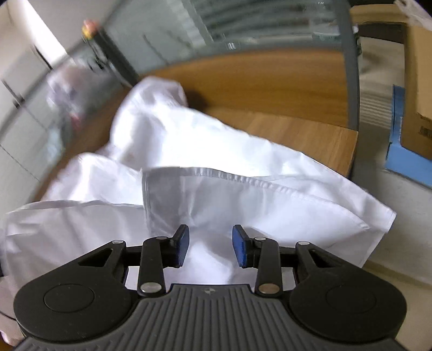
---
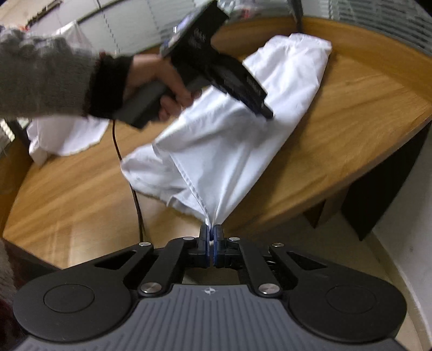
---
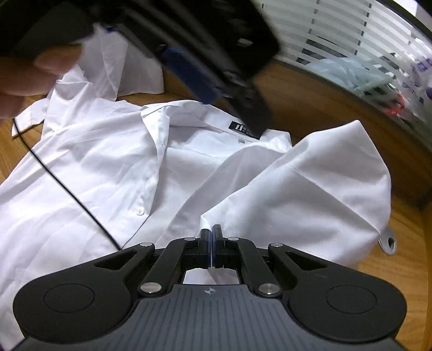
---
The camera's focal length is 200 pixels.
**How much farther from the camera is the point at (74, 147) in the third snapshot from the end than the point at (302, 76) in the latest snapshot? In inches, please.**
6.7

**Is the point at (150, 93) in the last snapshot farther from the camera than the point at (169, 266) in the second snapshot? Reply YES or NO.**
YES.

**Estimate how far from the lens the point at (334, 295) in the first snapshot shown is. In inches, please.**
1.8

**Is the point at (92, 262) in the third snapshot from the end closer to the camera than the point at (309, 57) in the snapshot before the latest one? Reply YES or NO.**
YES.

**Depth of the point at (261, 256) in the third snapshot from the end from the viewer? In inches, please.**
3.1

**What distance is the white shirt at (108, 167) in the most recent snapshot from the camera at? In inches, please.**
10.1

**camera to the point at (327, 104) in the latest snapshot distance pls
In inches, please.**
11.1

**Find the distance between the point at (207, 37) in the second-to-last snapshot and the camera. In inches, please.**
6.0

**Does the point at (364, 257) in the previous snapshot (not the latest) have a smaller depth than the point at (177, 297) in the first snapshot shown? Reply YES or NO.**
NO.

